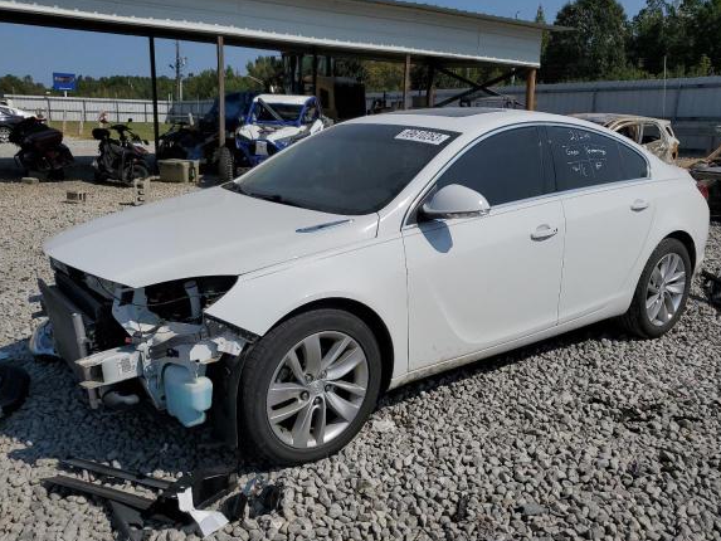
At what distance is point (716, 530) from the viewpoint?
273cm

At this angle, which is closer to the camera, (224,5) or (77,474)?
(77,474)

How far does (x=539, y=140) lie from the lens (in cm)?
407

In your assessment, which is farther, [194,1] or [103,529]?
[194,1]

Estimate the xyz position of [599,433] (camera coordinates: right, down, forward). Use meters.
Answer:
(1.29, 0.88, 3.50)

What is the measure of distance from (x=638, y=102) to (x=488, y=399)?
87.8ft

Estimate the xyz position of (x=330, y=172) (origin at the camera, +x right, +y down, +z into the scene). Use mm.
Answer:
(-177, -576, 3883)

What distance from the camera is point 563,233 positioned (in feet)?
12.9

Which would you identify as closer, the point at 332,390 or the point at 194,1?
the point at 332,390

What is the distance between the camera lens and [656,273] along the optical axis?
469 centimetres

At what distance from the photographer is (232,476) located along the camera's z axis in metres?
2.89

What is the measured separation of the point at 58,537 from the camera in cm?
265

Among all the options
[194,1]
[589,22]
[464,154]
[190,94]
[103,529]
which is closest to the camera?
[103,529]

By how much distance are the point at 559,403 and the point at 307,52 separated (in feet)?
56.4

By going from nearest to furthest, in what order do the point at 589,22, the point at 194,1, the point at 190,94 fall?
1. the point at 194,1
2. the point at 589,22
3. the point at 190,94

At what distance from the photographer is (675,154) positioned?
13.7 m

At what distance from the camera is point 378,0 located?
15719mm

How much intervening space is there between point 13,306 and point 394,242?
377cm

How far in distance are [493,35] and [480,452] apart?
1743 cm

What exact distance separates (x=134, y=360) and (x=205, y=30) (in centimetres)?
1242

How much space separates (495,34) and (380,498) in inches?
706

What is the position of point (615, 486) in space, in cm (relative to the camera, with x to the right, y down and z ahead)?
(119, 101, 302)

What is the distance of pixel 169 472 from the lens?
3110 mm
